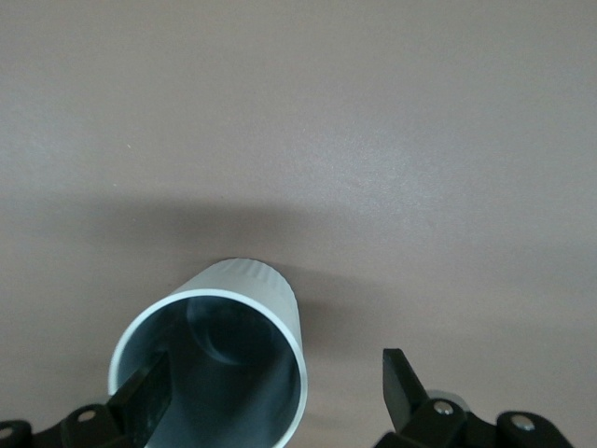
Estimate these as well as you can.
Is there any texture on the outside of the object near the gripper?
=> Yes, there are fine ridges around its far end.
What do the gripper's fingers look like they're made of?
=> Black plastic or coated metal, with metal screws
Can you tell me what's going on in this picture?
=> A pale, hollow cup-like container lies on its side on a plain greyish surface, with one black gripper finger reaching into its opening and the other off to the right.
depth from camera for pixel x=28, y=134
Measure in mm. Number only.
=> 227
Distance, the cup at x=219, y=364 to pixel x=381, y=301? Measure in mm. Number only.
=> 111
I want to know how far the cup at x=219, y=364 is from the camera. Measure in mm. Number only.
=> 228
